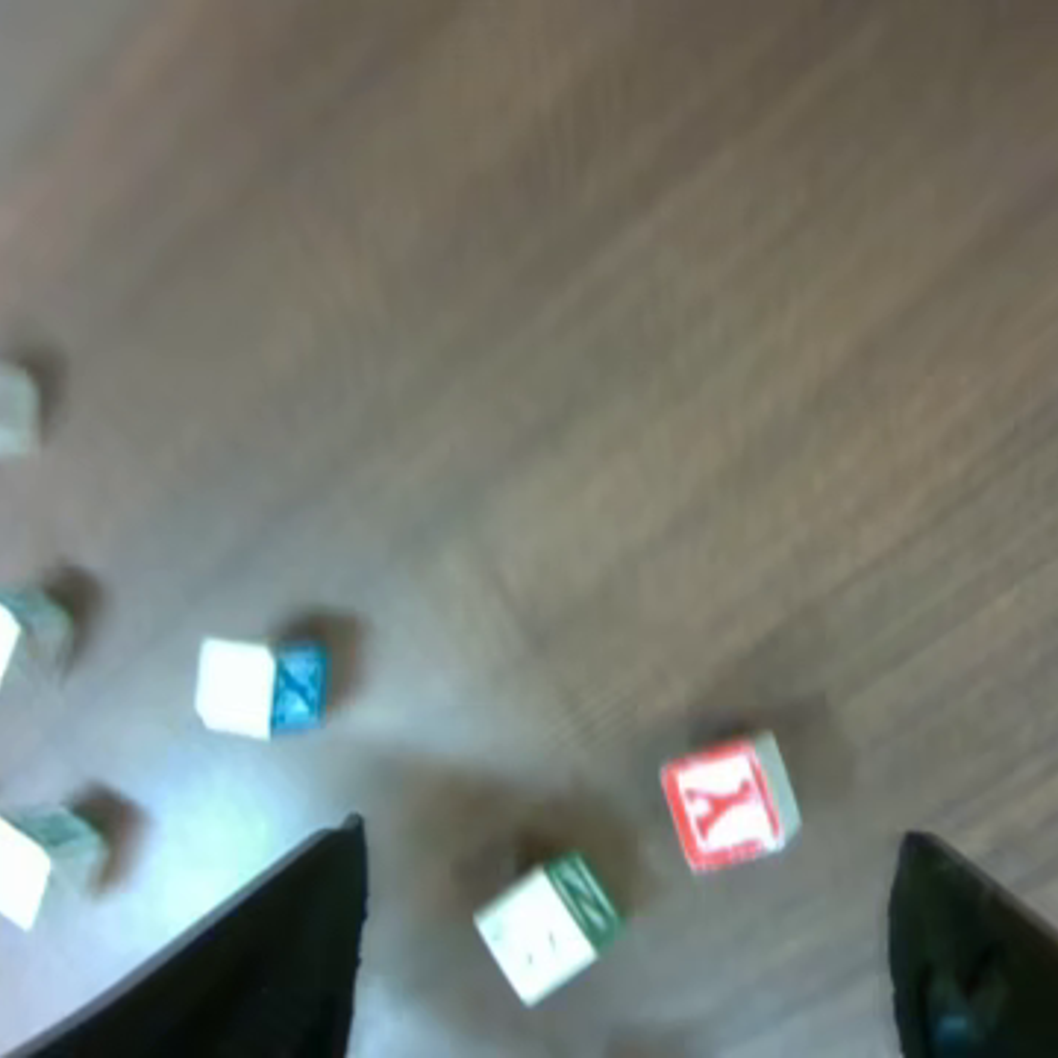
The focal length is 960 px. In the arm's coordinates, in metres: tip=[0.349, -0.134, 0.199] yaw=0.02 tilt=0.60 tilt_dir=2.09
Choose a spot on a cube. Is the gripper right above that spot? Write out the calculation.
Cube: at (551, 924)
Spot straight below the gripper: (843, 696)
Gap right in the picture ≈ -0.085 m
Gap up in the picture ≈ -0.070 m
Picture right, in the arm's axes = (cos(yaw), sin(yaw)) = (cos(0.02), sin(0.02)) = (1.000, 0.020)
Picture up, in the arm's axes = (-sin(yaw), cos(yaw)) = (-0.020, 1.000)
Move = gap right × picture right + gap up × picture up = -0.085 × (1.000, 0.020) + (-0.070) × (-0.020, 1.000) = (-0.084, -0.072) m
Target = tip + move = (0.349, -0.134) + (-0.084, -0.072) = (0.265, -0.206) m
Distance to move = √((-0.084)² + (-0.072)²) = 0.111 m
Lined up (within 0.02 m)? 0.111 ≥ 0.02, so no
